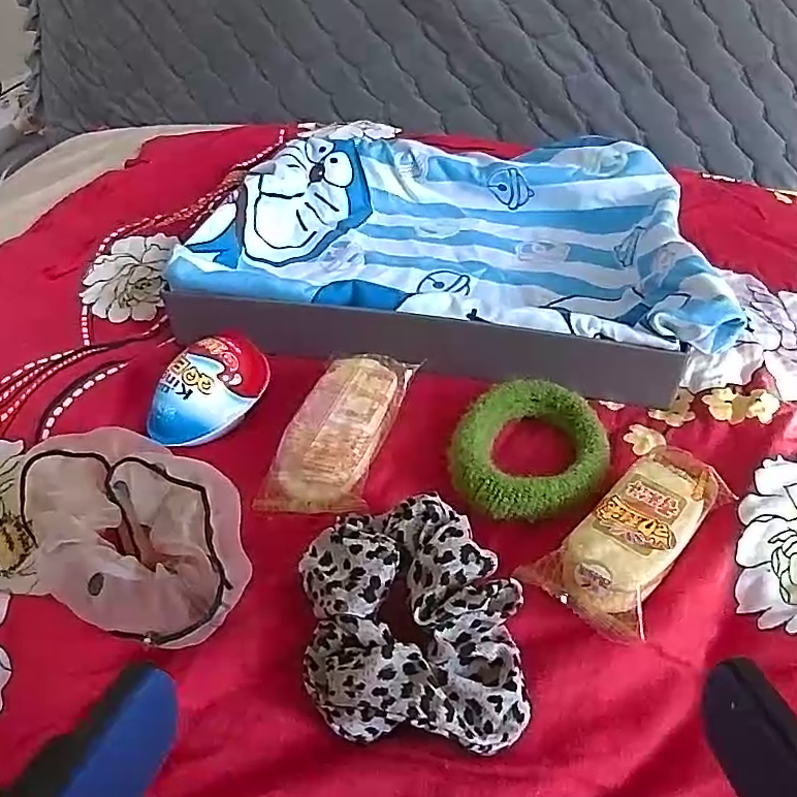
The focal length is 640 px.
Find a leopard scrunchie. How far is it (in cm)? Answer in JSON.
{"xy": [372, 679], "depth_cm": 19.2}
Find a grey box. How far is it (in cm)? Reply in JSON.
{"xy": [617, 372], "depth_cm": 31.7}
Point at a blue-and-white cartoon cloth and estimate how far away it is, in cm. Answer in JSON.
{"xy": [561, 236], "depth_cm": 43.9}
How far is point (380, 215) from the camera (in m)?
0.470
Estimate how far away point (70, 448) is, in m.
0.240
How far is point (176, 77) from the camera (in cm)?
63.5
